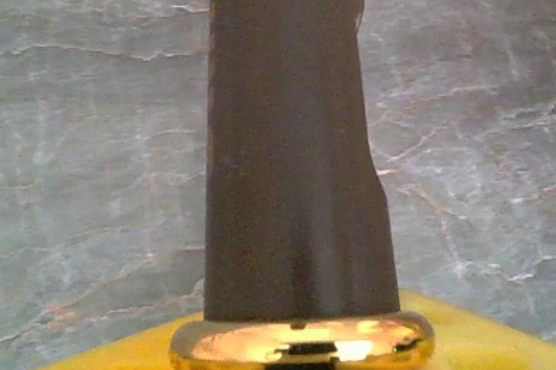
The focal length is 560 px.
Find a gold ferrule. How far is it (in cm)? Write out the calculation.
Position in the image: (351, 346)
Opposite edges: (170, 354), (433, 342)
Size in the image = √((433 − 170)² + (354 − 342)²) = 263 px
True size ≈ 2.8 cm
Distance = focal length × true size ÷ size in the image = 560 × 2.8 ÷ 263 = 6.0 cm
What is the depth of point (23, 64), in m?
0.212
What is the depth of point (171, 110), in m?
0.217
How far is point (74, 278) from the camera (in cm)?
19.4
